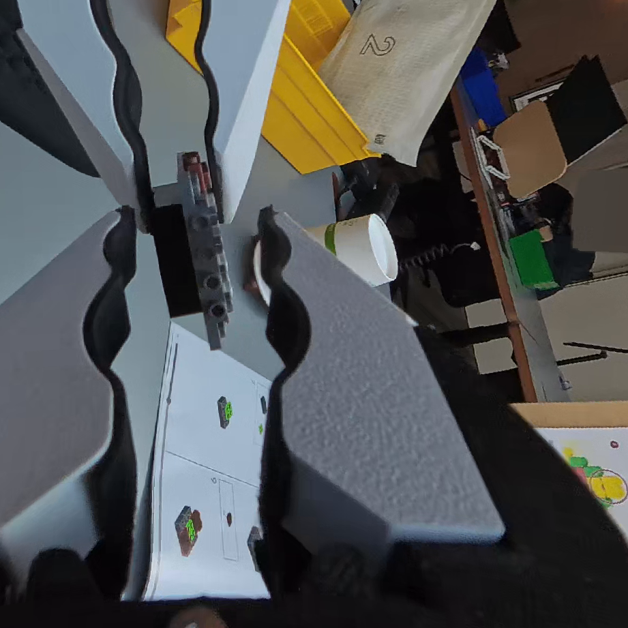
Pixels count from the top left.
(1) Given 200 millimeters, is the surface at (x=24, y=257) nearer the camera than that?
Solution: no
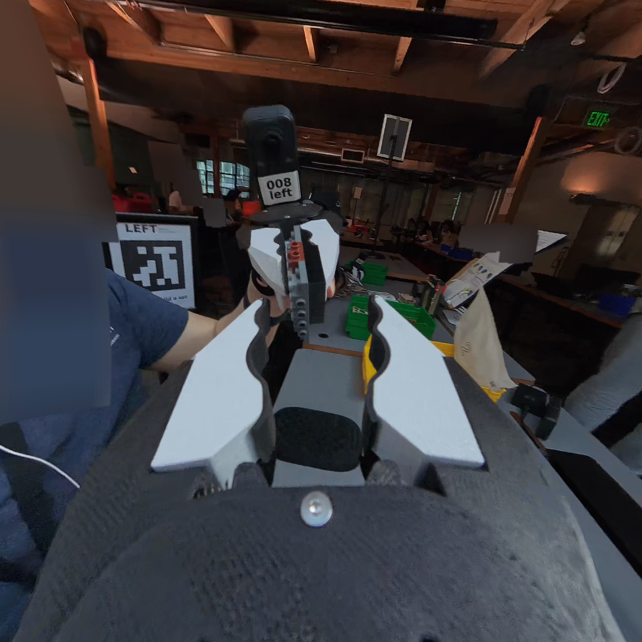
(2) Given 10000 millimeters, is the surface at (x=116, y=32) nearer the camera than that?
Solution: yes
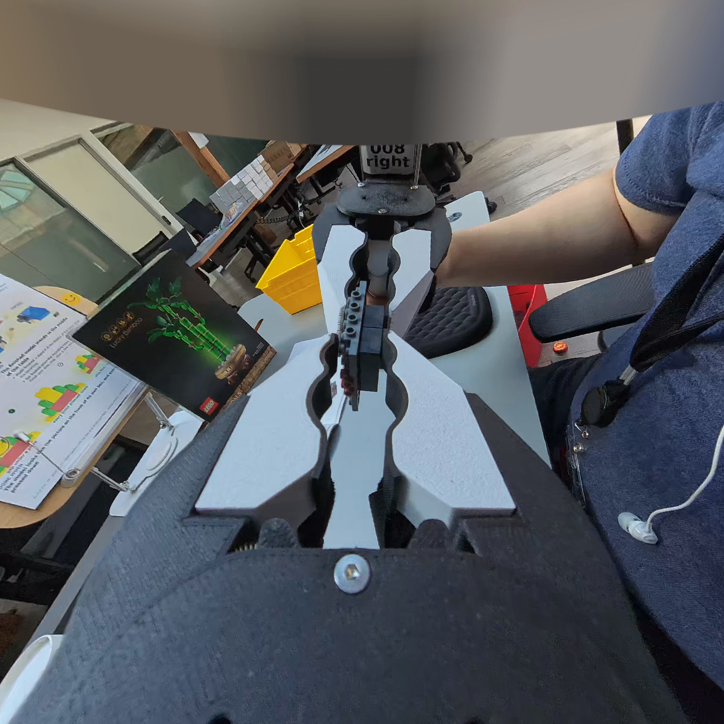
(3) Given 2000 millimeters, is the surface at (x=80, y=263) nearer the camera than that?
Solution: no
